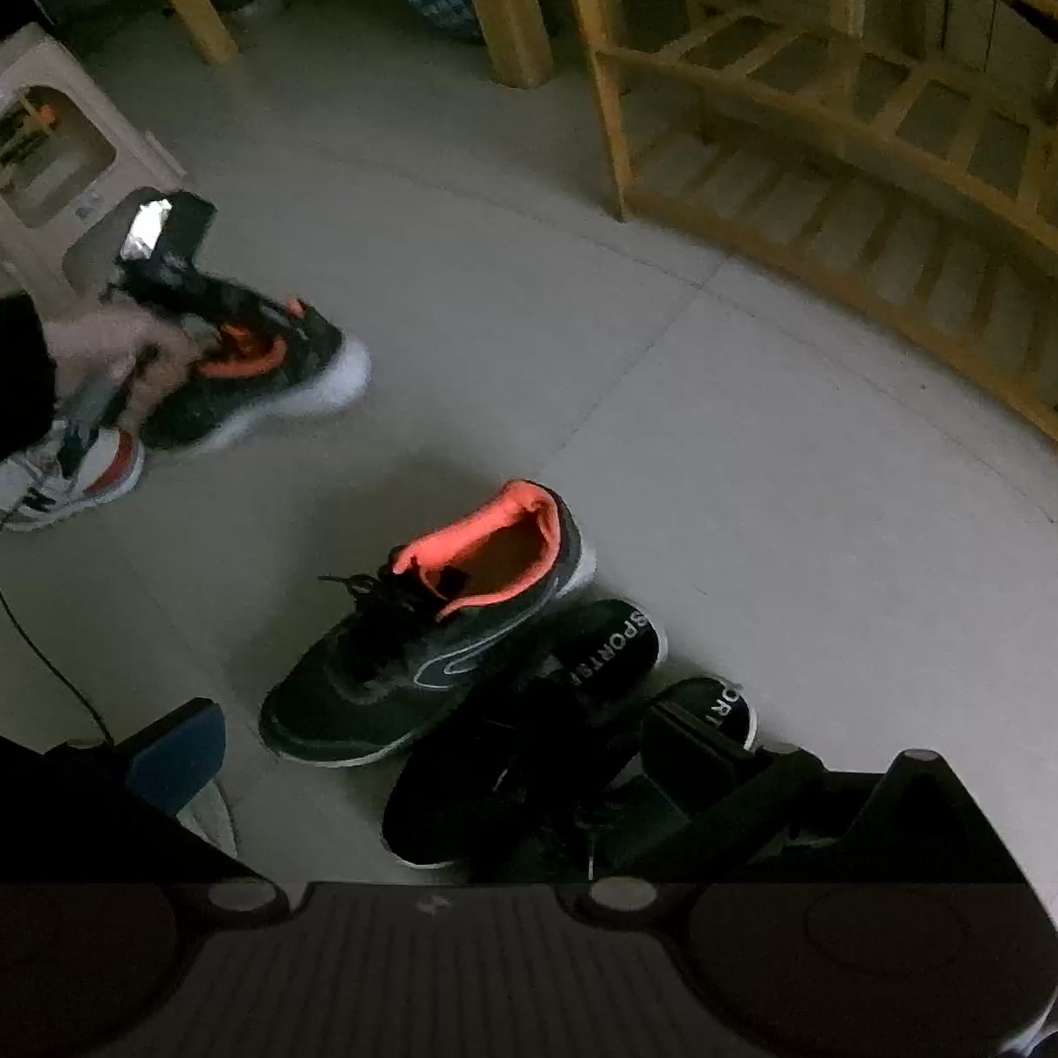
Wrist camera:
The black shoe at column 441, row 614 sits 17 in from the camera.
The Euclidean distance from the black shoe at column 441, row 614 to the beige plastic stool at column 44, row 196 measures 51 in.
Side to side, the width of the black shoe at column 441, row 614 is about 4 in.
